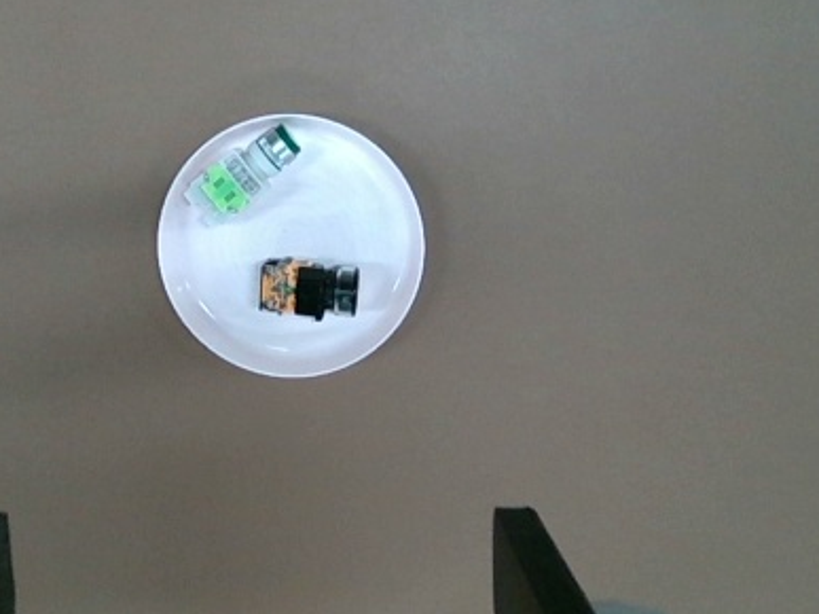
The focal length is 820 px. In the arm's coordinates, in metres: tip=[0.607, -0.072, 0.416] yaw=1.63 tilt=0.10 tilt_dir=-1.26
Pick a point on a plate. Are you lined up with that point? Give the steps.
Plate: at (339, 204)
Where the gripper would land: (338, 231)
Gap right in the picture ≈ 0.000 m
Gap up in the picture ≈ 0.019 m
Picture right, in the arm's axes = (cos(yaw), sin(yaw)) = (cos(1.63), sin(1.63)) = (-0.059, 0.998)
Picture up, in the arm's axes = (-sin(yaw), cos(yaw)) = (-0.998, -0.059)
Move = gap right × picture right + gap up × picture up = 0.000 × (-0.059, 0.998) + 0.019 × (-0.998, -0.059) = (-0.019, -0.001) m
New position = tip + move = (0.607, -0.072) + (-0.019, -0.001) = (0.588, -0.073) m
Length of the move = √((-0.019)² + (-0.001)²) = 0.019 m
Lined up (within 0.02 m)? 0.019 < 0.02, so yes
